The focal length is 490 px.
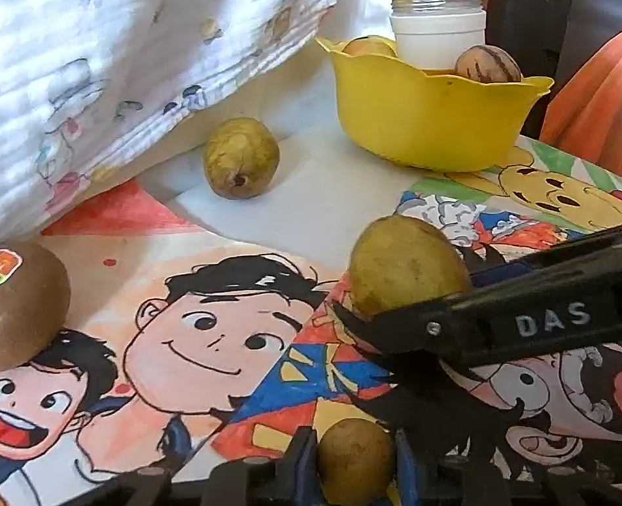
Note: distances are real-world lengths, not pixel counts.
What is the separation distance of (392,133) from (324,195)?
0.09 m

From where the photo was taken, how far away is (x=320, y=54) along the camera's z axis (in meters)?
0.46

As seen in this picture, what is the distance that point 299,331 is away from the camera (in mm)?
223

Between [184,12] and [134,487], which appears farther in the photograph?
[184,12]

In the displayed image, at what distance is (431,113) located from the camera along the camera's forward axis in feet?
1.20

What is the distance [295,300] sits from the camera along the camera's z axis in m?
0.25

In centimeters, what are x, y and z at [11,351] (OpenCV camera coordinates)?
(-12.5, 3.6, 17.1)

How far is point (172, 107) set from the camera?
28.2 centimetres

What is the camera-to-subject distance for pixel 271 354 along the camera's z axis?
20.8cm

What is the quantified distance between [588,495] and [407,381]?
0.13m

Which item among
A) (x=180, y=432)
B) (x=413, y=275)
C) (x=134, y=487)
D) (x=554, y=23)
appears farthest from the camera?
(x=554, y=23)

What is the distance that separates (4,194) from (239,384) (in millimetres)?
133

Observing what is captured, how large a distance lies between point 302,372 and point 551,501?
0.13 metres

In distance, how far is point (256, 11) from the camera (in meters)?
0.31

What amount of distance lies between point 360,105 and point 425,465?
1.143 ft

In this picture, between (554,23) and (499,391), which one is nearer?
(499,391)

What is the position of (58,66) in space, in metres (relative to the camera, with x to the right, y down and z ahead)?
(-0.109, -0.083, 0.178)

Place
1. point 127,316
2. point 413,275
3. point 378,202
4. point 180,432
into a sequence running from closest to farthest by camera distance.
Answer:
point 180,432 → point 413,275 → point 127,316 → point 378,202

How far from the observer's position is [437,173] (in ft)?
1.37

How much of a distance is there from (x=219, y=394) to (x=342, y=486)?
0.07 metres

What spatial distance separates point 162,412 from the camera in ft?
0.57

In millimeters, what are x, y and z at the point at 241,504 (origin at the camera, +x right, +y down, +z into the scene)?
(-13, 44, 77)

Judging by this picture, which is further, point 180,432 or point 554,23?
point 554,23
